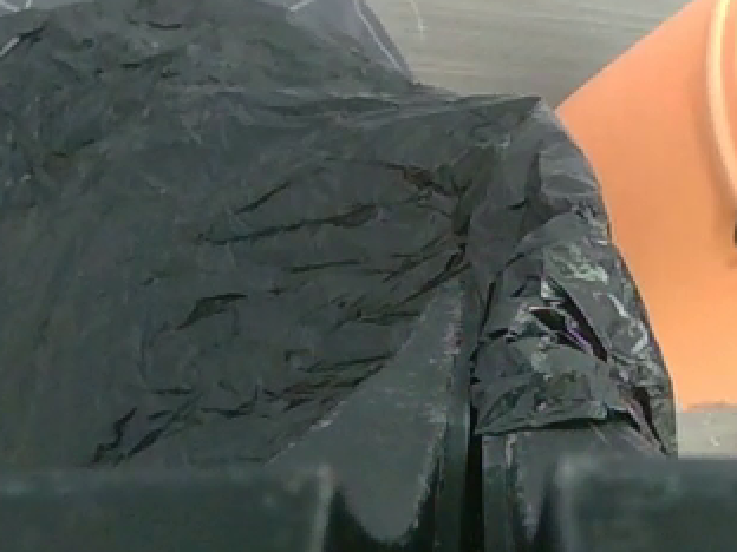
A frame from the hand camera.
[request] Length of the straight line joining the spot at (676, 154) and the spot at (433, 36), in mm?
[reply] I'd say 243 mm.
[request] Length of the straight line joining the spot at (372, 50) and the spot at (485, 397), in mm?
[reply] I'd say 542 mm.
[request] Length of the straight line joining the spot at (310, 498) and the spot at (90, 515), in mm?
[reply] I'd say 7 mm.
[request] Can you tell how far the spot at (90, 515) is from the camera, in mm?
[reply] Estimated at 35 mm.
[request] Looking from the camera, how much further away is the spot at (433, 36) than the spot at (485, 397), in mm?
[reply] About 557 mm further away.
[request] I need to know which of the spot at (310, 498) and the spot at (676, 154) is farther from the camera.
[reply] The spot at (676, 154), by depth.
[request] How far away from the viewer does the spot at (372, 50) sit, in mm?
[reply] The spot at (372, 50) sits about 619 mm away.
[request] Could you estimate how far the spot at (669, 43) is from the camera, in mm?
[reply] Close to 489 mm.
